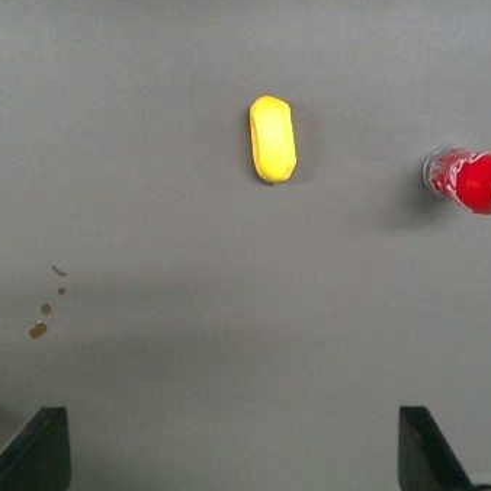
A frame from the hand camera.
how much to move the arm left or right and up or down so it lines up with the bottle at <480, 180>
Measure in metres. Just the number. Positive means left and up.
(-0.180, +0.051)
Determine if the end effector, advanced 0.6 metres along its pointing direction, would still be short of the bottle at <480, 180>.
Nope
